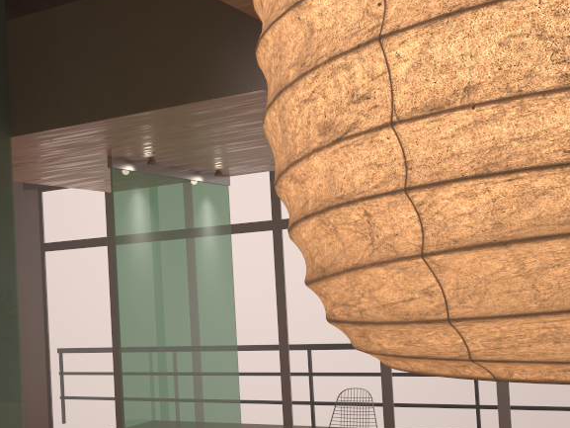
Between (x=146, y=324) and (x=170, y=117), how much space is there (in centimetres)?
159

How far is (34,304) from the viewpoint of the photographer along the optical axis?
32.4 ft

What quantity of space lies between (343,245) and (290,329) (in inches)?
316

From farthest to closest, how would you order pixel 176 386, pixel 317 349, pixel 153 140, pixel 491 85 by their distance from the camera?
1. pixel 317 349
2. pixel 176 386
3. pixel 153 140
4. pixel 491 85

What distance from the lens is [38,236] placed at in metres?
9.88

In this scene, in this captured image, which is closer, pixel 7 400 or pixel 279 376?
pixel 7 400

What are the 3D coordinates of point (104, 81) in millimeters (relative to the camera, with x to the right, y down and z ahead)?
(-820, -600, 3941)

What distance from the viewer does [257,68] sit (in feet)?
11.8

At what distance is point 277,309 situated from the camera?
27.6 feet

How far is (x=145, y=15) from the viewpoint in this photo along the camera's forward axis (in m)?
3.85

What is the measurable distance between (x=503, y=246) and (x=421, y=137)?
0.17ft

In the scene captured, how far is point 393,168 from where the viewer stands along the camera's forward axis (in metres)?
0.35

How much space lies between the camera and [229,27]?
12.0ft

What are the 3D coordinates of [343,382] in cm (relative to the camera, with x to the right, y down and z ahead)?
(54, 156, 808)

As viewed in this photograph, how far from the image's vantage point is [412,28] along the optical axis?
1.07 feet

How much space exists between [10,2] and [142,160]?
116 centimetres

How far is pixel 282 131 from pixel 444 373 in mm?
136

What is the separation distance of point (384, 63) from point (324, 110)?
4cm

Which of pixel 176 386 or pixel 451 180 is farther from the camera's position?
pixel 176 386

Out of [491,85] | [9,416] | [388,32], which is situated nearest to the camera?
[491,85]

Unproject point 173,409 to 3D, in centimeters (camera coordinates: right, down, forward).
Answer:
(-68, 120, 525)

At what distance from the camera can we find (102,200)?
9469 millimetres

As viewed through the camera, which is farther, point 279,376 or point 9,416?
point 279,376
